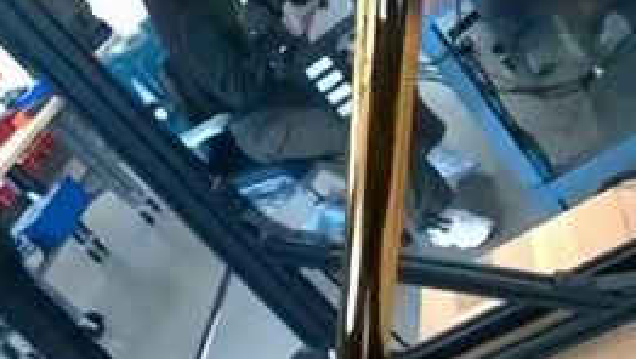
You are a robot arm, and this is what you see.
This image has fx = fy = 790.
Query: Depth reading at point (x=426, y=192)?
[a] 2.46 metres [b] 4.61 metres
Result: a
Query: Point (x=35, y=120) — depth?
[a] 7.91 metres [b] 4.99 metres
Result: b
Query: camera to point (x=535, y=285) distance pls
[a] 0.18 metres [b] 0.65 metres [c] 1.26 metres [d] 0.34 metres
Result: b
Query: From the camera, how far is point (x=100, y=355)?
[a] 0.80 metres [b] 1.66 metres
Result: a
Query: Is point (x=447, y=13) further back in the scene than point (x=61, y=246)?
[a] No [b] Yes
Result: a
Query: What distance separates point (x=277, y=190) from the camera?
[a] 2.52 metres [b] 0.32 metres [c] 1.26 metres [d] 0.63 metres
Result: a
